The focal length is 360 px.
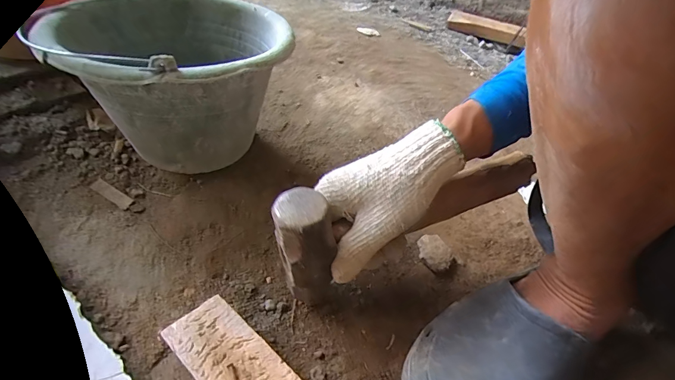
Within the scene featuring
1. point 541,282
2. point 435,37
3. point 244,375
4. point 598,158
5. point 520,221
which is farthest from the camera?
point 435,37

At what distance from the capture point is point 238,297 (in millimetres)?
360

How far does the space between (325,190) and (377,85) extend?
463 mm

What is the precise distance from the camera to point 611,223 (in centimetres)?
22.9

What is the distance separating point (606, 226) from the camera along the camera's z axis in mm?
233

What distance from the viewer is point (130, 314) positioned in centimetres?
33.8

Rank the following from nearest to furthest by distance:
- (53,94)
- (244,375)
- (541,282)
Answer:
(244,375) → (541,282) → (53,94)

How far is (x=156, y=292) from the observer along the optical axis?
1.168ft

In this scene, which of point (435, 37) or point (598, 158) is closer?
point (598, 158)

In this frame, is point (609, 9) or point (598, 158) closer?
point (609, 9)

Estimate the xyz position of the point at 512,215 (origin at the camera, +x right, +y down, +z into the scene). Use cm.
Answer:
(24.4, 3.5, 50.0)

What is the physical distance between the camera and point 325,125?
581 mm

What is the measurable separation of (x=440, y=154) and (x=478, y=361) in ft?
0.574

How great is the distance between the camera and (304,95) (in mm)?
651

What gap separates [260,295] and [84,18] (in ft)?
1.299

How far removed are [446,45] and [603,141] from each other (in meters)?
0.964

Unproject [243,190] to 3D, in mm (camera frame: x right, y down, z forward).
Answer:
(-119, 0, 456)

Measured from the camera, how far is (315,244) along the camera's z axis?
0.282 metres

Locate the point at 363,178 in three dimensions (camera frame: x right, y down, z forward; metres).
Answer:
(0.021, -0.010, 0.296)

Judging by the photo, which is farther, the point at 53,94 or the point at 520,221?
the point at 53,94

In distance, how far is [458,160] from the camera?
301 mm

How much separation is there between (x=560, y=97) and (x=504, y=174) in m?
0.208

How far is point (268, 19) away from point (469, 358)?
0.449 m
